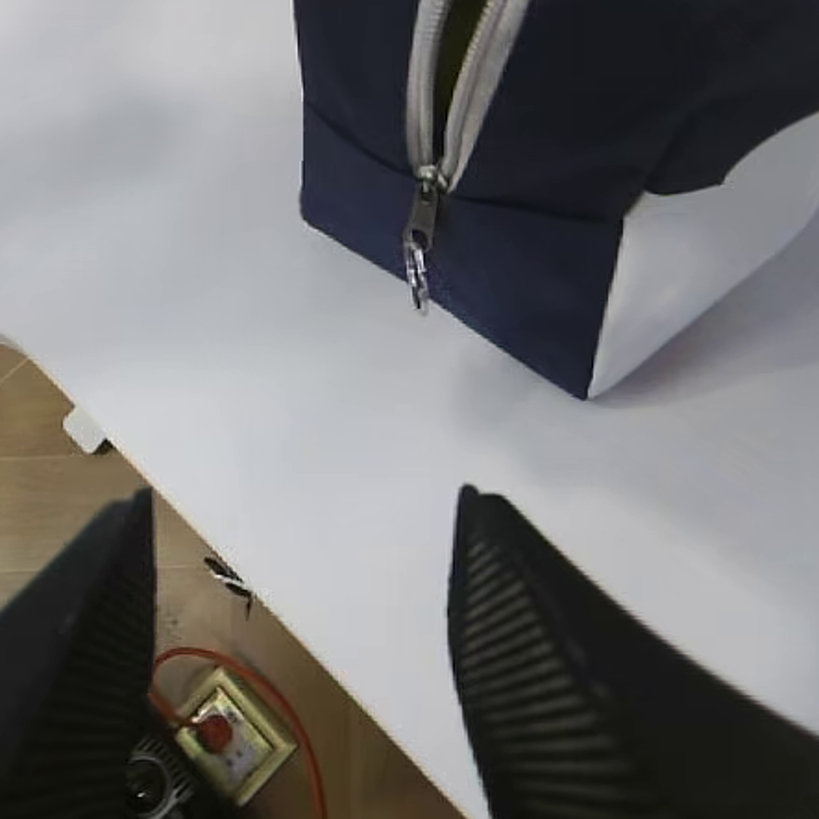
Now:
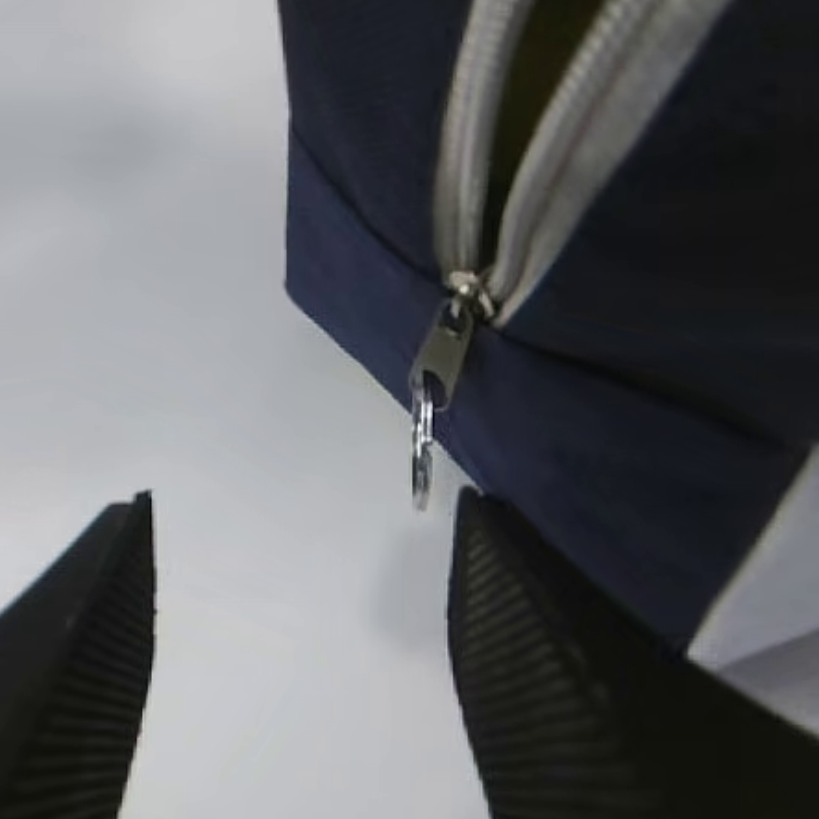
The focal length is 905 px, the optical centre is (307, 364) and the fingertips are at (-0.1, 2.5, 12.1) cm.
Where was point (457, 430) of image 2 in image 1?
[437, 269]
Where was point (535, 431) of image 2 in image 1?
[485, 253]
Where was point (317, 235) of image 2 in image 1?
[328, 171]
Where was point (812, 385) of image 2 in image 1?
[612, 179]
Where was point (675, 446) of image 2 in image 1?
[559, 238]
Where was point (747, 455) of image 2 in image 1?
[597, 233]
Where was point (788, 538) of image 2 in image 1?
[625, 286]
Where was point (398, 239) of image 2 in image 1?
[387, 156]
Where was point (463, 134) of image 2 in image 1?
[421, 78]
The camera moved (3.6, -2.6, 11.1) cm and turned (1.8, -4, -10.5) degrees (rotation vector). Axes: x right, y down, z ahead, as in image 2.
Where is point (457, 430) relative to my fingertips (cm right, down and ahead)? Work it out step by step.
Same point in image 1: (437, 269)
Lens distortion: small
With the camera's turn undone = (437, 269) rotated by (-1.8, 4, 10.5) degrees = (514, 328)
Disparity in y = 328 − 430 = -102 px
Pixels from centre = 328 − 364 = -36 px
Depth = (focal length × move down − pixels from centre × move ahead) / disparity = (905 × (-2.6) − (-36) × 11.1) / (-102) = (-2353 − (-399.6)) / (-102) = -1953.4 / (-102) = 19.2 cm
Right of the camera = (x − centre x) × depth / focal length = (457 − 307) × 19.2 / 905 = 3.2 cm
Down from the camera = (y − centre y) × depth / focal length = (430 − 364) × 19.2 / 905 = 1.4 cm
Offset = (right, down, depth) − fingertips = (3.2, 1.4, 19.2) − (-0.1, 2.5, 12.1) = (3.3, -1.1, 7.1) cm
If I closed now, would that point be between the fingertips? no
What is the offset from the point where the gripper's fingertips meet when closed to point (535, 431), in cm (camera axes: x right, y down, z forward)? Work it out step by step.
Same point in image 1: (485, 253)
Lens distortion: small
With the camera's turn undone = (485, 253) rotated by (-1.8, 4, 10.5) degrees = (566, 321)
Disparity in y = 321 − 431 = -110 px
Pixels from centre = 321 − 364 = -43 px
Depth = (focal length × move down − pixels from centre × move ahead) / disparity = (905 × (-2.6) − (-43) × 11.1) / (-110) = (-2353 − (-477.3)) / (-110) = -1875.7 / (-110) = 17.1 cm
Right of the camera = (x − centre x) × depth / focal length = (535 − 307) × 17.1 / 905 = 4.3 cm
Down from the camera = (y − centre y) × depth / focal length = (431 − 364) × 17.1 / 905 = 1.3 cm
Offset = (right, down, depth) − fingertips = (4.3, 1.3, 17.1) − (-0.1, 2.5, 12.1) = (4.4, -1.2, 5.0) cm
If I closed now, would that point be between the fingertips? no
